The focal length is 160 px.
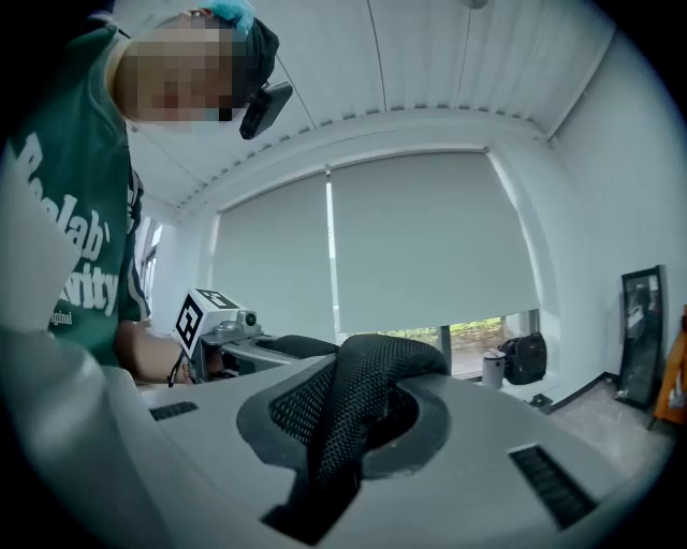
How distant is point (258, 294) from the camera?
1.72 meters

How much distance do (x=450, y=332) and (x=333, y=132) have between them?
246.9 cm

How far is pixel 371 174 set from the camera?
1693 millimetres

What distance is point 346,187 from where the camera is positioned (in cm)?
173.2

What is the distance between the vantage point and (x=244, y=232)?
1.98 metres

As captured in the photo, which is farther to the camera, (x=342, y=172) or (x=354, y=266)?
(x=342, y=172)

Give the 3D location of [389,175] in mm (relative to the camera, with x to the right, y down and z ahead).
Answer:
(481, -1142, 1641)

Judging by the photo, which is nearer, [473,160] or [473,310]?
[473,310]

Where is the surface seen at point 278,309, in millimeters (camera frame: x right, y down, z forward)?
(-717, 355, 1616)

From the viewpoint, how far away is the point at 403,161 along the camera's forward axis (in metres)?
1.64

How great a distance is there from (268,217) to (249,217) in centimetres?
38.0

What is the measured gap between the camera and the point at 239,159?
1643mm

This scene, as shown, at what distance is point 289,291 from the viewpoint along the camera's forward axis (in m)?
1.63

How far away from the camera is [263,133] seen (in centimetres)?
139.9

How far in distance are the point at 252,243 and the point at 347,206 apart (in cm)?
127.4

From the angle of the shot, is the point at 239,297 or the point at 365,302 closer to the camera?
the point at 365,302

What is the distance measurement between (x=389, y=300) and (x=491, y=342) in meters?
1.15

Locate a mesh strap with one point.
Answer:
[360,413]
